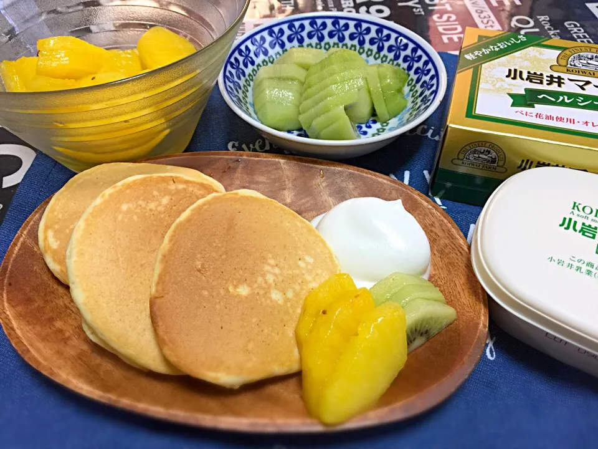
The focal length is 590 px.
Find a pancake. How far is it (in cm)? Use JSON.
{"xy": [126, 260], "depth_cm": 25.6}
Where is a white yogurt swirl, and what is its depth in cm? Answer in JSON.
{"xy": [375, 240], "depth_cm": 26.7}
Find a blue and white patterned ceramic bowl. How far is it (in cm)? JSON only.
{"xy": [326, 38], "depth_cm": 38.5}
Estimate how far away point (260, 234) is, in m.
0.27
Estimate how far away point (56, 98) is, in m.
0.26
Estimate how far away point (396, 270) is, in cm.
26.4
